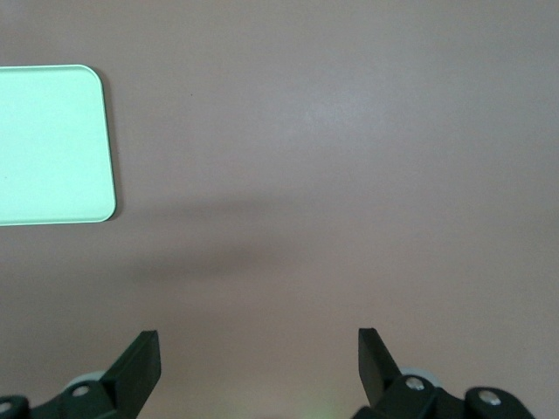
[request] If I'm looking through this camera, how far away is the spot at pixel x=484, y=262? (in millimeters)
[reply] 618 mm
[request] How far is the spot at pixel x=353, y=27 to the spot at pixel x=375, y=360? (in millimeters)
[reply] 565 mm
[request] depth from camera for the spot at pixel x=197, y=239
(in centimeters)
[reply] 61.1 cm
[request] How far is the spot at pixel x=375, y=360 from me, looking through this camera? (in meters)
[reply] 0.121 m
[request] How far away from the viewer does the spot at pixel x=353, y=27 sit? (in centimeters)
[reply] 55.1 cm
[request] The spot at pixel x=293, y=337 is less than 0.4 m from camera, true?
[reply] no
